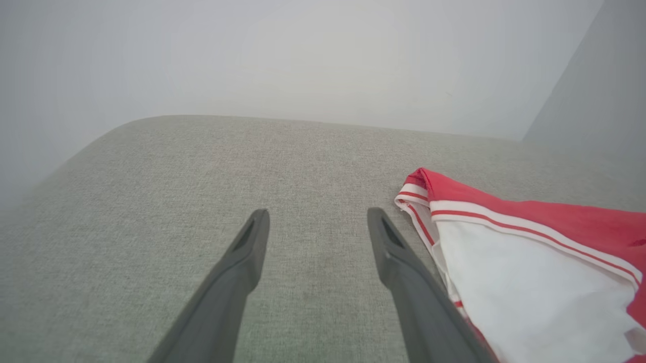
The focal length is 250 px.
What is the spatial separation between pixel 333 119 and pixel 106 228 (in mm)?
485

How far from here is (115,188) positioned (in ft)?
0.81

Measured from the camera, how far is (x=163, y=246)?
19.2cm

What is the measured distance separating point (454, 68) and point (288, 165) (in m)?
0.47

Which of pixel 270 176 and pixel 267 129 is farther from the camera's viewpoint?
pixel 267 129

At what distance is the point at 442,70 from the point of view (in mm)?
542

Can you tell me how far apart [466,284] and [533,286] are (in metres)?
0.04

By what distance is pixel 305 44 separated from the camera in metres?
0.51

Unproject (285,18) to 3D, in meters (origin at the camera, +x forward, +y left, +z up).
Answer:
(0.479, 0.072, 0.302)

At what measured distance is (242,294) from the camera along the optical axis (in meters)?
0.07

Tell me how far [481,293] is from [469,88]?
546 mm

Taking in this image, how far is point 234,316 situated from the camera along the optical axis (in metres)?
0.07

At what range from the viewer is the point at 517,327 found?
14.0 centimetres

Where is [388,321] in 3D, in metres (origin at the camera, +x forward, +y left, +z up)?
(0.158, -0.043, -0.098)

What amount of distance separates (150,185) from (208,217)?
0.09 meters

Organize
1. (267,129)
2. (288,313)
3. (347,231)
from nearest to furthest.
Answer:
(288,313) < (347,231) < (267,129)

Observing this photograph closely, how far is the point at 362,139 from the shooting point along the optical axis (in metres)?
0.35

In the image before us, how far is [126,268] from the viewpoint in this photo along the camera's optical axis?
0.18m

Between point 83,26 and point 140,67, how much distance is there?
0.12 metres

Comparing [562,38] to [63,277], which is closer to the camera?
[63,277]

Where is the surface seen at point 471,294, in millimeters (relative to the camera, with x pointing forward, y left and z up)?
(159, -98, -80)

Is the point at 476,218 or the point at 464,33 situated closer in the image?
the point at 476,218

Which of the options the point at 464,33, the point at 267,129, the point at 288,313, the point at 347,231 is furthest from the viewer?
the point at 464,33
